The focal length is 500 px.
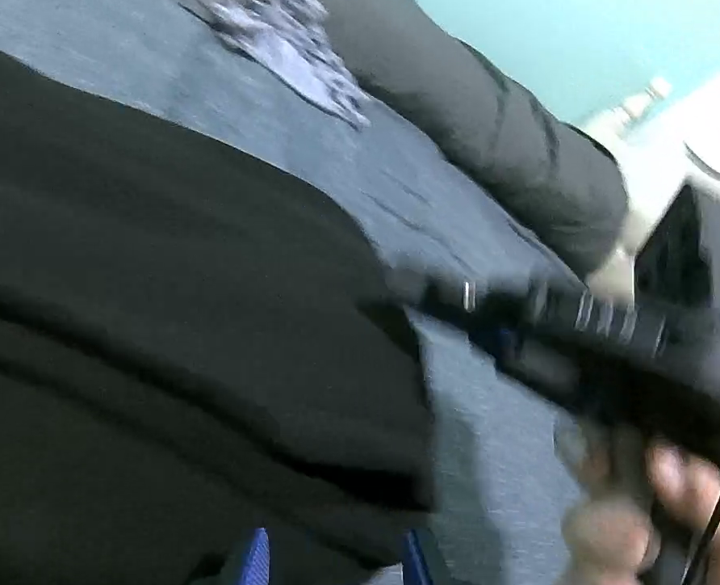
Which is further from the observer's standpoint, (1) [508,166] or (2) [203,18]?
(1) [508,166]

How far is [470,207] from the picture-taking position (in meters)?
0.79

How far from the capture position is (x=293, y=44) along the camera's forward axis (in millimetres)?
588

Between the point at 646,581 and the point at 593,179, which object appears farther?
the point at 593,179

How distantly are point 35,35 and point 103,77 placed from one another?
0.06 meters

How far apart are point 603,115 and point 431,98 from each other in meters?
0.73

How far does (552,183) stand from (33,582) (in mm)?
980

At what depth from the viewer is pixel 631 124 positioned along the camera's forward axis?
121.0 centimetres

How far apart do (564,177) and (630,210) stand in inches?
11.69

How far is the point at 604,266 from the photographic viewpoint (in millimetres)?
1049

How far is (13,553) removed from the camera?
0.10m

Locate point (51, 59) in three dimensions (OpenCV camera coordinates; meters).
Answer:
(-0.188, -0.163, 0.256)

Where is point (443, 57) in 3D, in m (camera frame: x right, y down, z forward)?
(0.143, -0.411, 0.798)

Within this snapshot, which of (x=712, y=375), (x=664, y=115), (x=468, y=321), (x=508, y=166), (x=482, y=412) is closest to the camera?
(x=712, y=375)

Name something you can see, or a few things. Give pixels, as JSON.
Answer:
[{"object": "dark garment", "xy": [25, 307]}]

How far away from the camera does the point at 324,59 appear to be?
63.7 cm

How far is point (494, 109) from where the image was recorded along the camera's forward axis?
862 mm

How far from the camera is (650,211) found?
104.8 centimetres
